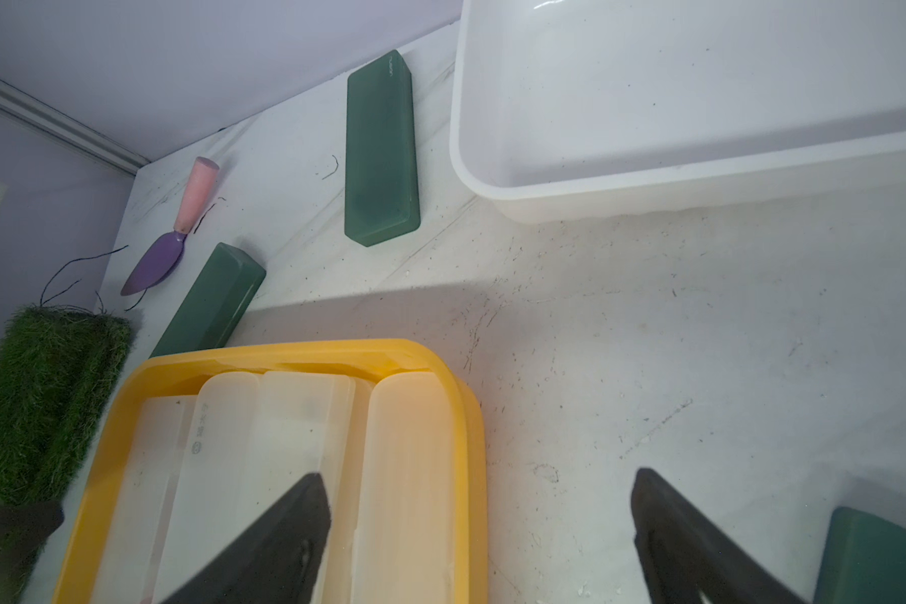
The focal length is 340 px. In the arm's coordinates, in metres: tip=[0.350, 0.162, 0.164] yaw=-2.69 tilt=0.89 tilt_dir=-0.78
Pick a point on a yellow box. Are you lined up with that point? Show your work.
Yellow box: pixel (168, 375)
Spot straight below the gripper: (560, 458)
Error right in the image ≈ -0.336 m
Error up in the image ≈ 0.057 m
Image right, in the arm's axes = (cos(yaw), sin(yaw)) = (cos(-2.69), sin(-2.69)) = (-0.900, -0.436)
Image up, in the arm's axes = (-sin(yaw), cos(yaw)) = (0.436, -0.900)
Move = error right × image right + error up × image up = -0.336 × (-0.900, -0.436) + 0.057 × (0.436, -0.900) = (0.327, 0.095) m
Goal = tip + move = (0.350, 0.162) + (0.327, 0.095) = (0.677, 0.257) m
Length of the move = √(0.327² + 0.095²) = 0.341 m
Lined up (within 0.02 m)? 0.341 ≥ 0.02, so no
